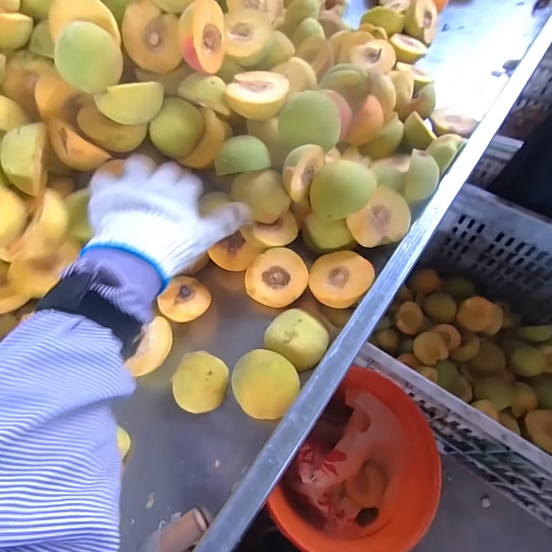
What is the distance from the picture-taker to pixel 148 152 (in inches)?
14.11

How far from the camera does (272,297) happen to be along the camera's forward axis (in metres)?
0.377

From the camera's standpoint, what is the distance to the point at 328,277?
36.2 centimetres

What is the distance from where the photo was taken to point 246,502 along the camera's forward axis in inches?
10.41

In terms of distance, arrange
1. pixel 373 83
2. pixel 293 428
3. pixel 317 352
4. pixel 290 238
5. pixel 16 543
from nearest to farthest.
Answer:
pixel 16 543 → pixel 293 428 → pixel 317 352 → pixel 290 238 → pixel 373 83

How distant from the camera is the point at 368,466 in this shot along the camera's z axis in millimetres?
584

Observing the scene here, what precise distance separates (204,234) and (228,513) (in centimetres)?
22.2

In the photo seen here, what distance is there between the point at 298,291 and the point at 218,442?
252 millimetres

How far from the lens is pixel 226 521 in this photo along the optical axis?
25.9 cm

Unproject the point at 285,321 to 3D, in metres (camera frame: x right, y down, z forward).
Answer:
(0.010, 0.045, 0.352)

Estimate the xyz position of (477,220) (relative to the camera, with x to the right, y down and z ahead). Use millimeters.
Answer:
(361, -99, 632)

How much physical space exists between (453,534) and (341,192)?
612 millimetres

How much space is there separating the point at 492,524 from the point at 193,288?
643 millimetres

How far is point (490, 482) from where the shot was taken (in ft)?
2.079

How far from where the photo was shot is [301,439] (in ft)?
0.918

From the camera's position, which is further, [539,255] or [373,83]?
[539,255]

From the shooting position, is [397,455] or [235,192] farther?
[397,455]

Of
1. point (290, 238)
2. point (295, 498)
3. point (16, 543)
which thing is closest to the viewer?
point (16, 543)

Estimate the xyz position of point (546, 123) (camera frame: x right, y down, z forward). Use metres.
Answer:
(0.417, -0.235, 0.544)

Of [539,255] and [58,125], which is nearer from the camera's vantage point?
[58,125]

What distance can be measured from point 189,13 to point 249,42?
0.275 feet

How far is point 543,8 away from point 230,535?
0.889m

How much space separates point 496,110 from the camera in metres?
0.437
